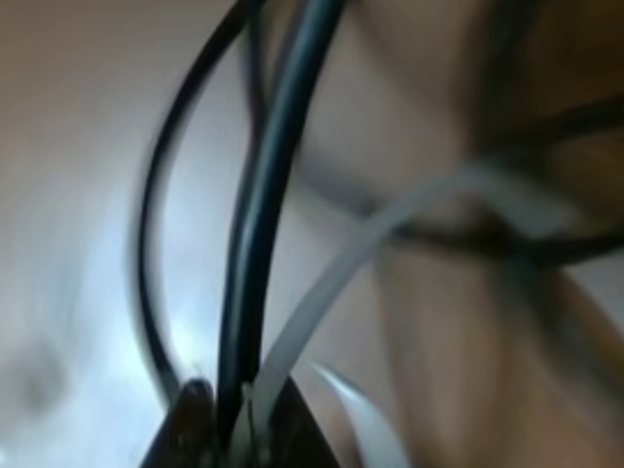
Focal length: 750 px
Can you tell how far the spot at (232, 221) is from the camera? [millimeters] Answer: Roughly 193 millimeters from the viewpoint.
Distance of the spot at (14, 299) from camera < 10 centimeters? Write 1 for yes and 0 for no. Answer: 0
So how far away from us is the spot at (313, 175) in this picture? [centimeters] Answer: It's 18.9 centimeters away.
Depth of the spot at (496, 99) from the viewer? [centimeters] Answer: It's roughly 18.0 centimeters from the lens.
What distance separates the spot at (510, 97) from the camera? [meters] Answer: 0.179 meters or so.
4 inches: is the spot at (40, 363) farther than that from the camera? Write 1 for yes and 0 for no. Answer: 1
